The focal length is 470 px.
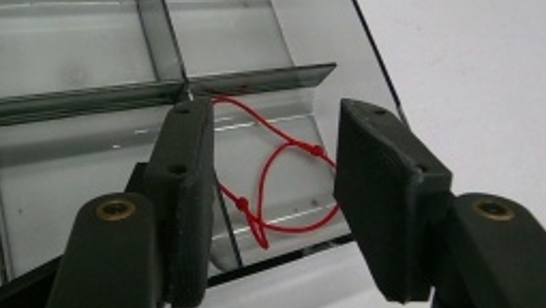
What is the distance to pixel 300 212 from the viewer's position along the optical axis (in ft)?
0.567

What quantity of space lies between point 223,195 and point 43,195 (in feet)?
0.188

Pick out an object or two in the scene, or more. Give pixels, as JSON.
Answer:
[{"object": "clear compartment box", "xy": [58, 39]}]

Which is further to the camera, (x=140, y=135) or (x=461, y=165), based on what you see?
(x=461, y=165)

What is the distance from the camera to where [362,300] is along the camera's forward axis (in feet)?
0.571

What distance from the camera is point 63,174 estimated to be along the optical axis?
141 mm

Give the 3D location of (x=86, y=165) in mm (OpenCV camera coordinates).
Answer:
(-60, 4, 145)

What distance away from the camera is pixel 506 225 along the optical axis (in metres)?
0.071

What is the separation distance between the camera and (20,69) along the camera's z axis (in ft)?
0.478

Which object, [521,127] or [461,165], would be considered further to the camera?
[521,127]

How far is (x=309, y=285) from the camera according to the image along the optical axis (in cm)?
16.7

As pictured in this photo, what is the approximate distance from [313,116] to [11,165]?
0.110 m

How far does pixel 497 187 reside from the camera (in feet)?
0.713

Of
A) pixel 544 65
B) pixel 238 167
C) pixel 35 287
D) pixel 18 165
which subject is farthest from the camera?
pixel 544 65

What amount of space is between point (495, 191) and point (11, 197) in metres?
0.195

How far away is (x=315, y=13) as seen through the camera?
0.581 feet

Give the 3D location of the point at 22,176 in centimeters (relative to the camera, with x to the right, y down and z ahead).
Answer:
(-7.6, 0.7, 13.5)

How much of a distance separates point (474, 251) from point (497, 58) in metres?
0.217
